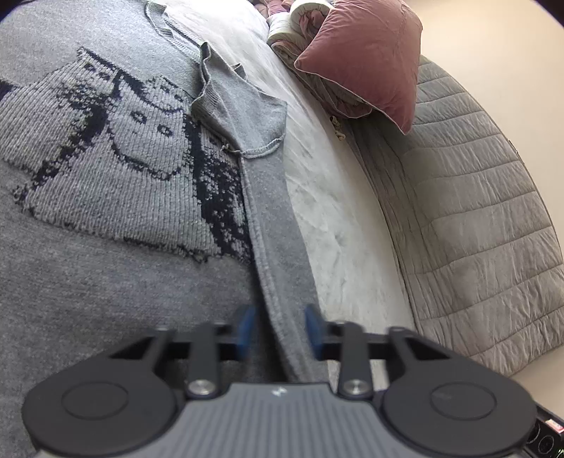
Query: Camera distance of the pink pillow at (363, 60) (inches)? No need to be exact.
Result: 23 in
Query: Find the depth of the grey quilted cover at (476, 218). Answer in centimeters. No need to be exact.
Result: 66 cm
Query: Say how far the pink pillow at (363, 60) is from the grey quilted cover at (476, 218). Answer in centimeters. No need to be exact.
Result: 59 cm
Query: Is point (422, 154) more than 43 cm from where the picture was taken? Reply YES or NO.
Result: YES
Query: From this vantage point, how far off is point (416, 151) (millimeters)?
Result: 810 mm
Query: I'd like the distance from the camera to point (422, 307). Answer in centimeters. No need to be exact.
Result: 66 cm
